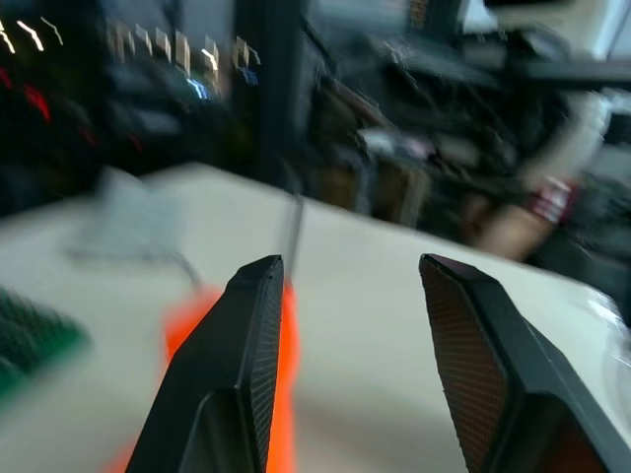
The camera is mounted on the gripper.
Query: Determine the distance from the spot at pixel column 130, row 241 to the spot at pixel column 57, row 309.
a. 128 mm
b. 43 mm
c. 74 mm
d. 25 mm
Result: a. 128 mm
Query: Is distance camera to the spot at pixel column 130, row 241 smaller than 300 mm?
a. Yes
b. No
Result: b. No
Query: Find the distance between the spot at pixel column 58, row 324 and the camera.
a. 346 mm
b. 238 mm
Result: a. 346 mm
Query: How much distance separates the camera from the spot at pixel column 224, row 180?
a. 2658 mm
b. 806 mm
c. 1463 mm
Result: b. 806 mm
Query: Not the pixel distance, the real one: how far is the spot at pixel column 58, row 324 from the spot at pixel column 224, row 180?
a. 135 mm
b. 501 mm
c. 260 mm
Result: b. 501 mm
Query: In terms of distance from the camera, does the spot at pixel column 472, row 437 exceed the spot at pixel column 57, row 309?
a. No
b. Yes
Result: a. No
